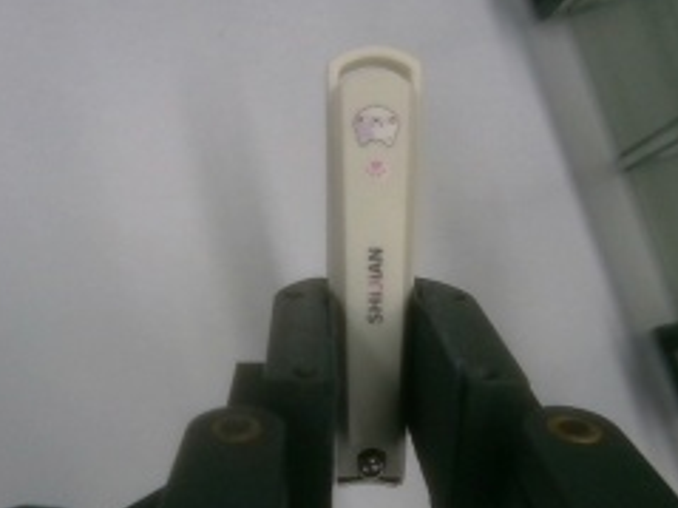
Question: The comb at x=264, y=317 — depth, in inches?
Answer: I can't spot any comb.

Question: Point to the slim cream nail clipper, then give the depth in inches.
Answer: x=373, y=214, 3.2 inches

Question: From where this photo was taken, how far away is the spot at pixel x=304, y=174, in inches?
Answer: 6.6 inches.

